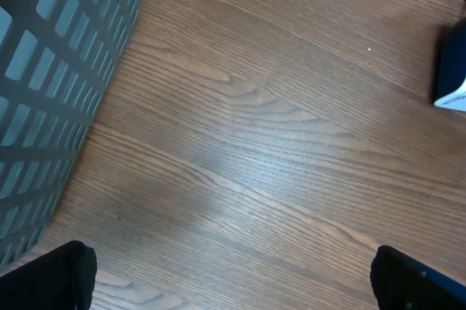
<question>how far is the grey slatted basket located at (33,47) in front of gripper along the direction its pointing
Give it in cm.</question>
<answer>~10.0 centimeters</answer>
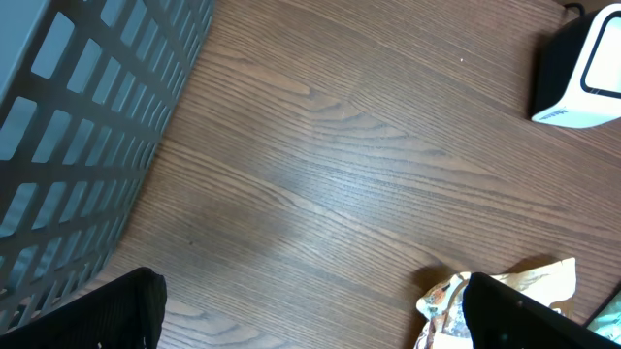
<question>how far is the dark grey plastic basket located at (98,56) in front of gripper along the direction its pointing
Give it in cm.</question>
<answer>~9.8 centimeters</answer>
